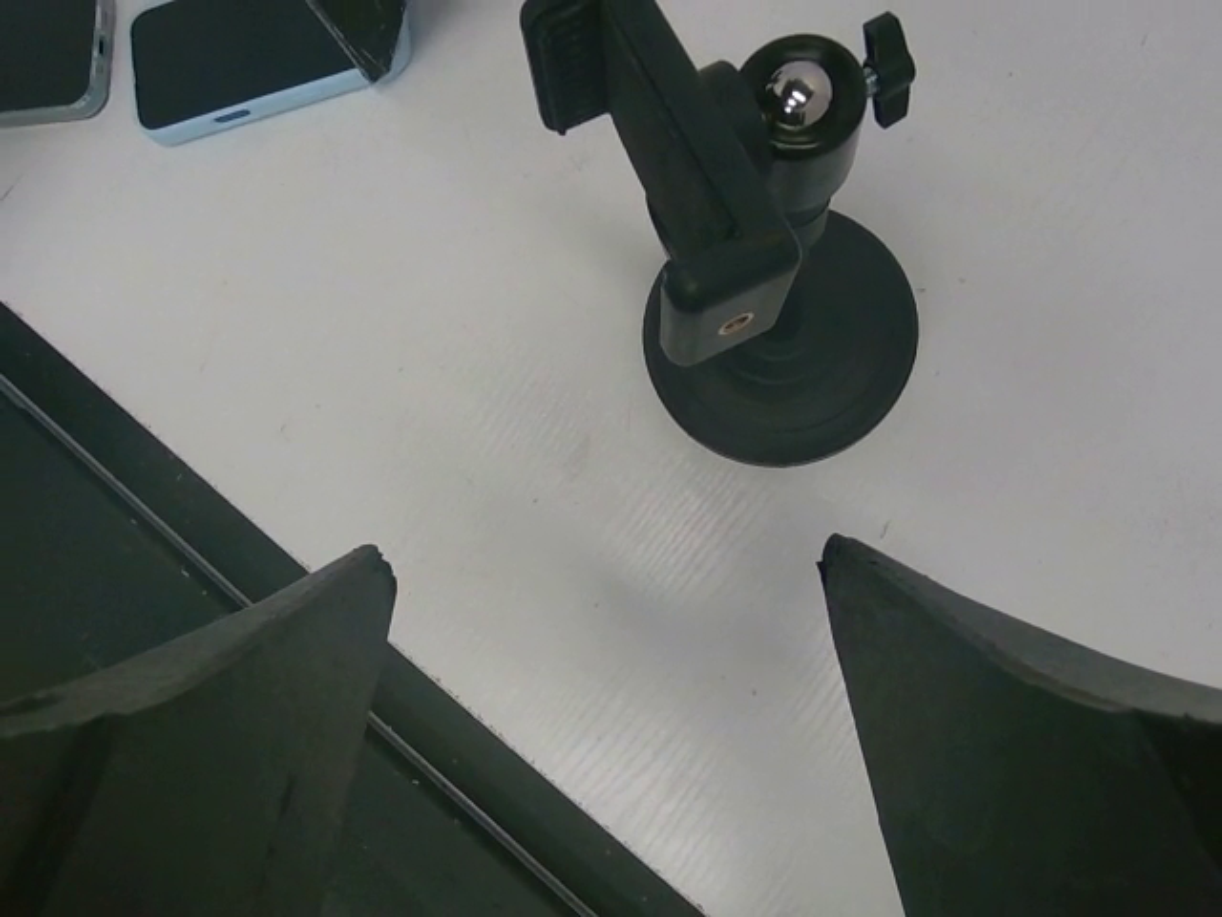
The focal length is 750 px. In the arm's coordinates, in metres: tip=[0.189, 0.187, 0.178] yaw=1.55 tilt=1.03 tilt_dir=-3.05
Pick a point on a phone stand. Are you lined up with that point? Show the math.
Phone stand: at (799, 383)
Going straight down, the gripper lands at: (684, 563)
Gap right in the picture ~ 0.049 m
Gap up in the picture ~ 0.073 m
Picture right, in the arm's axes = (cos(yaw), sin(yaw)) = (cos(1.55), sin(1.55)) = (0.021, 1.000)
Picture up, in the arm's axes = (-sin(yaw), cos(yaw)) = (-1.000, 0.021)
Move = gap right * picture right + gap up * picture up = 0.049 * (0.021, 1.000) + 0.073 * (-1.000, 0.021) = (-0.072, 0.051) m
New position = tip + move = (0.189, 0.187) + (-0.072, 0.051) = (0.117, 0.238) m
Length of the move = sqrt((-0.072)**2 + 0.051**2) = 0.088 m
Lined up (within 0.02 m)? 0.088 >= 0.02, so no
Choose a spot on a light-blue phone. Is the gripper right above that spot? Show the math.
Light-blue phone: at (218, 65)
Going straight down, the gripper lands at: (684, 563)
Gap right in the picture ~ -0.232 m
Gap up in the picture ~ 0.251 m
Picture right, in the arm's axes = (cos(yaw), sin(yaw)) = (cos(1.55), sin(1.55)) = (0.021, 1.000)
Picture up, in the arm's axes = (-sin(yaw), cos(yaw)) = (-1.000, 0.021)
Move = gap right * picture right + gap up * picture up = -0.232 * (0.021, 1.000) + 0.251 * (-1.000, 0.021) = (-0.256, -0.227) m
New position = tip + move = (0.189, 0.187) + (-0.256, -0.227) = (-0.067, -0.040) m
Length of the move = sqrt((-0.256)**2 + (-0.227)**2) = 0.342 m
Lined up (within 0.02 m)? 0.342 >= 0.02, so no
